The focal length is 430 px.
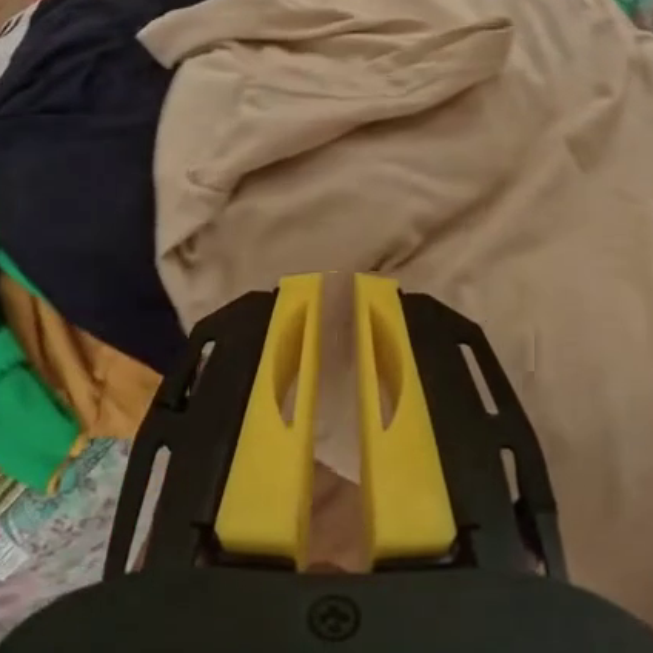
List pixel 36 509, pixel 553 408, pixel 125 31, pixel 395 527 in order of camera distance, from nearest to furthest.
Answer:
pixel 395 527 < pixel 553 408 < pixel 36 509 < pixel 125 31

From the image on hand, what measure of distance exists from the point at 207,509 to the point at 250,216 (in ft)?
0.626

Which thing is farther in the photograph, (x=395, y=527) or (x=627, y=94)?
(x=627, y=94)

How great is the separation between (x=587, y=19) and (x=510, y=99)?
160mm

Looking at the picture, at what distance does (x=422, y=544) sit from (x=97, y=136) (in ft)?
1.161

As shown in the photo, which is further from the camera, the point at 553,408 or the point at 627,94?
the point at 627,94

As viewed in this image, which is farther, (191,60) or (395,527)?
(191,60)

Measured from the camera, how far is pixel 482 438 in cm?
7.8

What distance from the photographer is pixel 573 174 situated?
0.249 meters

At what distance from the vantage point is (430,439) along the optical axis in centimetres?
7.8

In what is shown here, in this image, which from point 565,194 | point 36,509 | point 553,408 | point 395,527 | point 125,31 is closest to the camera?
point 395,527

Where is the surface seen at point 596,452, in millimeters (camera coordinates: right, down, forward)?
(129, 63, 181)

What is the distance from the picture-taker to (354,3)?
311 mm

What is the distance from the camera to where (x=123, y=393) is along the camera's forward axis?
28.6 centimetres

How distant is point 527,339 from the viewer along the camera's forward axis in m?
0.210

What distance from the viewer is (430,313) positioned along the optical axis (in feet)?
0.344

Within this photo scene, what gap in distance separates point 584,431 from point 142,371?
10.77 inches

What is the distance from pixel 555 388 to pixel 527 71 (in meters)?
0.244

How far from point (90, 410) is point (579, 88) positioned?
0.438 m

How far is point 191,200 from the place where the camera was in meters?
0.235

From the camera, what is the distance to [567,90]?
10.71 inches

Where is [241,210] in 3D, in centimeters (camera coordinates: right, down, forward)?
(-4.8, -6.5, 23.5)

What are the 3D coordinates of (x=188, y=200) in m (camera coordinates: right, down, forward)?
(-0.080, -0.071, 0.235)
